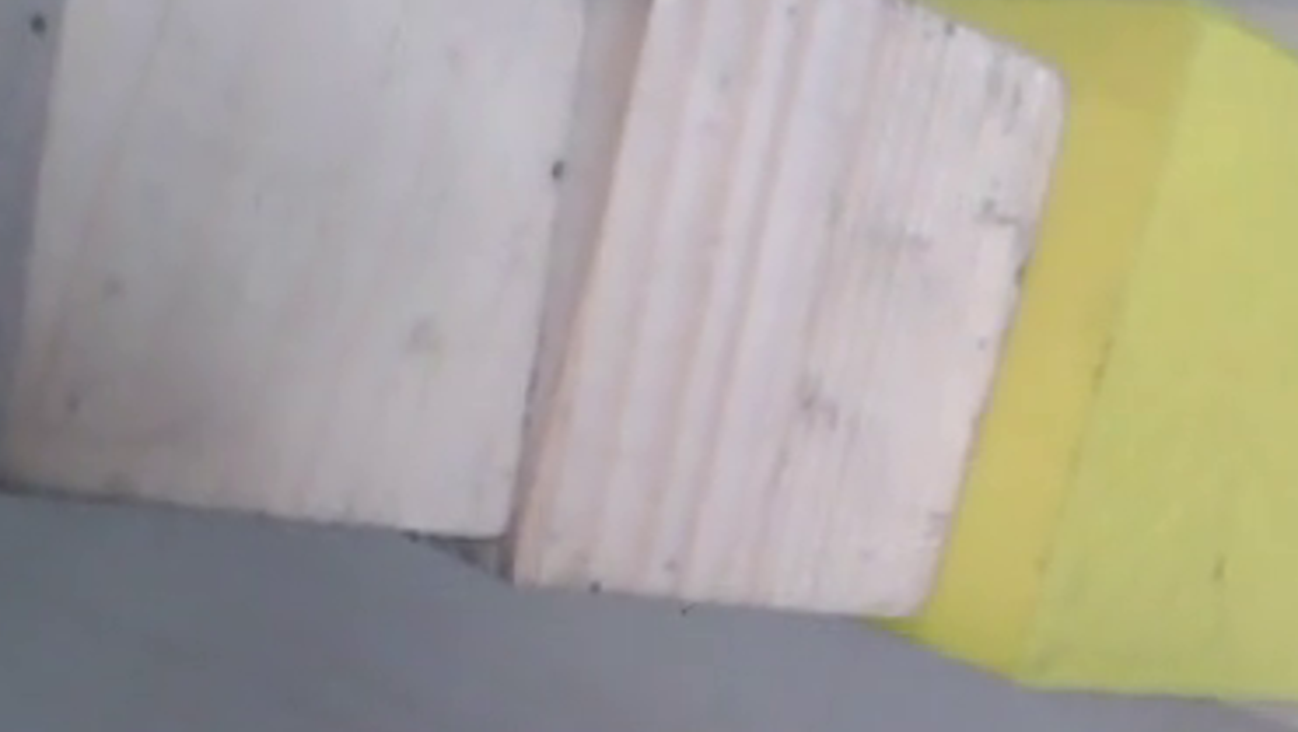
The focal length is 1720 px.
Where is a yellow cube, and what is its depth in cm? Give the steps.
Pixel: (1243, 267)
Edge pixels: (1176, 692), (1207, 7)
Size in the image = sqrt((1207 - 1176)^2 + (692 - 7)^2) = 686 px
Physical size ≈ 6.4 cm
Distance = focal length * physical size / size in the image = 1720 * 6.4 / 686 = 16.0 cm
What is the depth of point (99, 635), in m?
0.55
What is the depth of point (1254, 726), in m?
0.27
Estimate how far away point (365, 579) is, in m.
0.45
